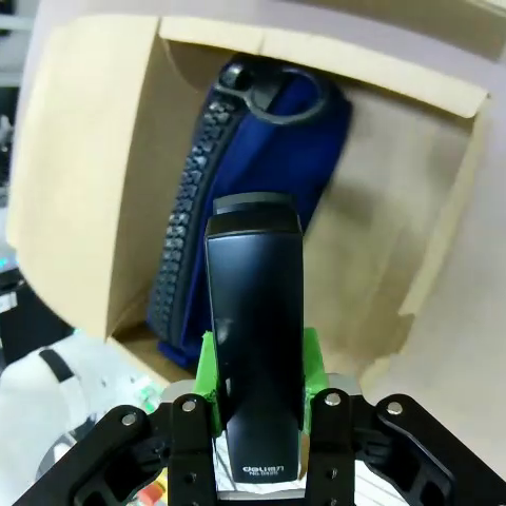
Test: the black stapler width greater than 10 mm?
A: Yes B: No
A
